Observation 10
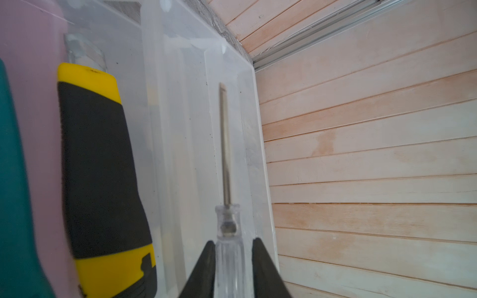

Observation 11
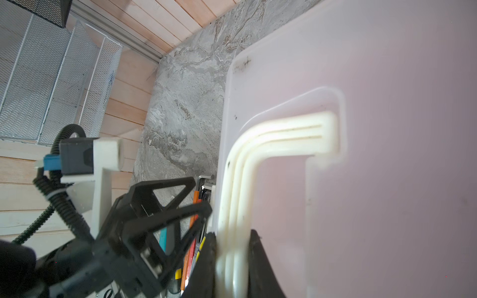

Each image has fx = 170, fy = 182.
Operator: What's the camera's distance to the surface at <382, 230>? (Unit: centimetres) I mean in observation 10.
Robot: 38.3cm
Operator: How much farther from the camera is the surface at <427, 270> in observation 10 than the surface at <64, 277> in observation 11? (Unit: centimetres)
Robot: 18.6cm
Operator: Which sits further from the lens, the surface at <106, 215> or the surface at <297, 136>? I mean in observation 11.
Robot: the surface at <106, 215>
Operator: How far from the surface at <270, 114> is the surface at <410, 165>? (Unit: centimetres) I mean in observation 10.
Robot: 36.3cm
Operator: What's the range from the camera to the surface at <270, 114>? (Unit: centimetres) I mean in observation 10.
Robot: 56.2cm
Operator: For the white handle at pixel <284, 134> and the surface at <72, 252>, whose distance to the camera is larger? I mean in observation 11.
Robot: the surface at <72, 252>
